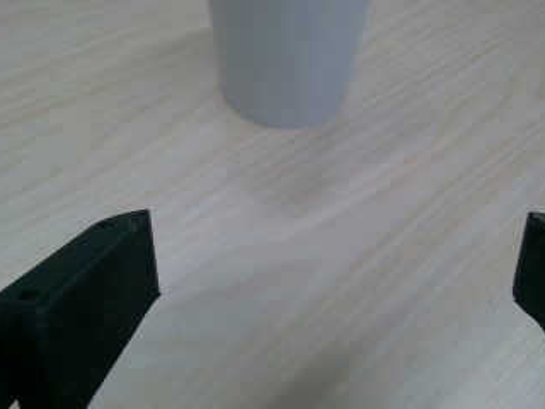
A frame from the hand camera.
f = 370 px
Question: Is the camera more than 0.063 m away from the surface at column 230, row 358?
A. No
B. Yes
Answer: B

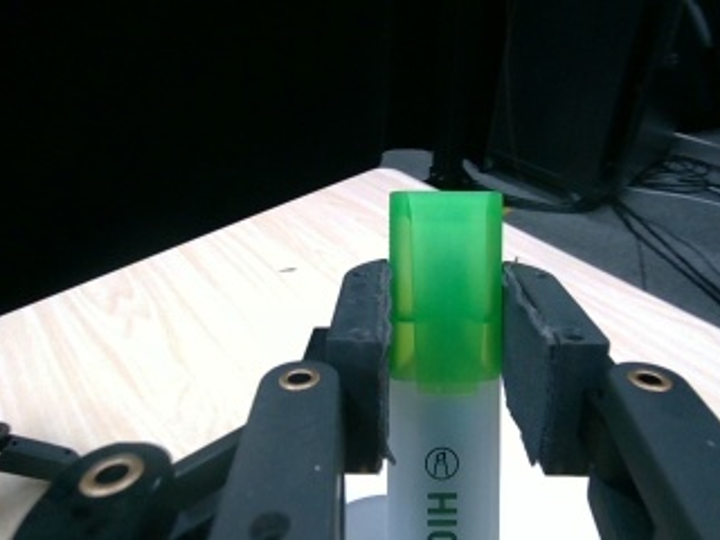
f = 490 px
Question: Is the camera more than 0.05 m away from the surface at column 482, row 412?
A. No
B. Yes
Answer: B

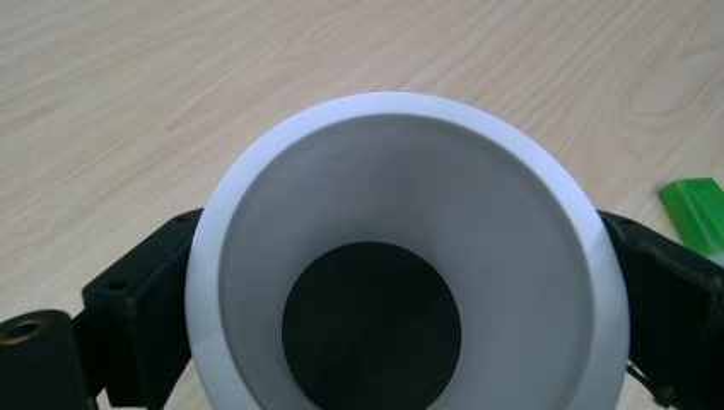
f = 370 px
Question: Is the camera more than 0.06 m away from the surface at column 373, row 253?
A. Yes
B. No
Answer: A

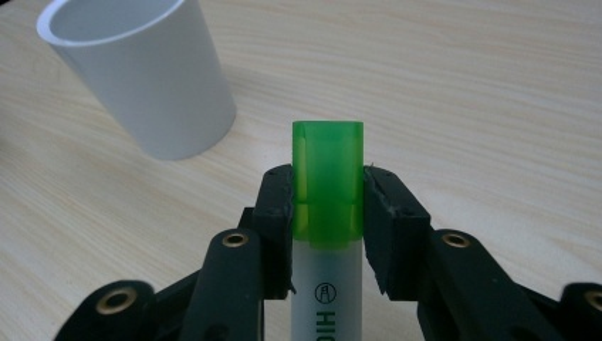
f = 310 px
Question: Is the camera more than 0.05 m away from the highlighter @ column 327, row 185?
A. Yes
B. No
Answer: A

